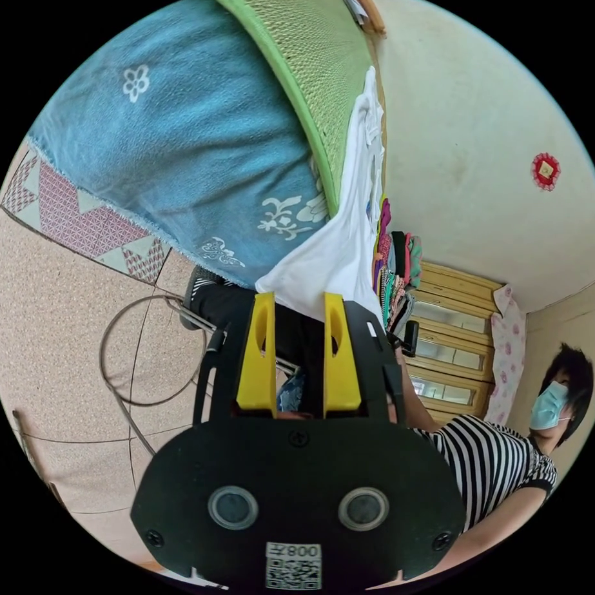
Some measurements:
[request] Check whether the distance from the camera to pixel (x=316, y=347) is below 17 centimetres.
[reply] nope
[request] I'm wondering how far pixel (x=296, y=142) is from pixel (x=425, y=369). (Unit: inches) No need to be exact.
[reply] roughly 82 inches
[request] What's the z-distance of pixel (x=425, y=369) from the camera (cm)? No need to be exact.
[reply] roughly 148 centimetres
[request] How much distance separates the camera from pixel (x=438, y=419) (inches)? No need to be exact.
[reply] roughly 49 inches
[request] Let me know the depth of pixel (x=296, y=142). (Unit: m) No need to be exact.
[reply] roughly 0.10 metres
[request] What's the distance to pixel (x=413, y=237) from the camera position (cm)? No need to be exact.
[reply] roughly 141 centimetres
